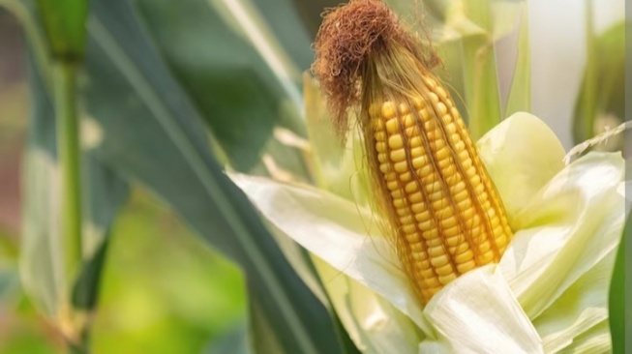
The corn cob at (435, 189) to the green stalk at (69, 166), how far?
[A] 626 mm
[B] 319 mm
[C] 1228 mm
[B]
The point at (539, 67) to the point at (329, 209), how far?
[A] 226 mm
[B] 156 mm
[B]
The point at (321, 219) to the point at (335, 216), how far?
9 mm
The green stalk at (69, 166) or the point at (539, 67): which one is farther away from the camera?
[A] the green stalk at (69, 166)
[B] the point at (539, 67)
[A]
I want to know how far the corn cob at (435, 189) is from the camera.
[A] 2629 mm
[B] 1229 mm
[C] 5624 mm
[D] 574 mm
[D]
